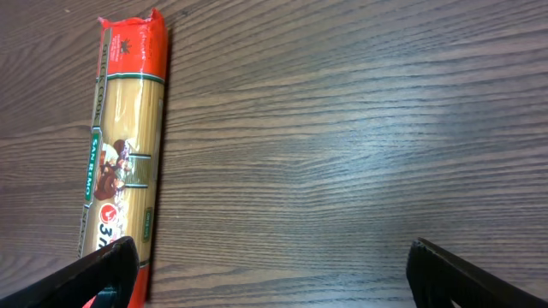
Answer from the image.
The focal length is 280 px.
- By how much should the gripper move forward to bring its tips level with the long red-and-yellow spaghetti packet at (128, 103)? Give it in centimeters.
- 18.3 cm.
- Sideways distance, fingertips to the long red-and-yellow spaghetti packet? Give it in centimeters.
- Left by 13.5 cm.
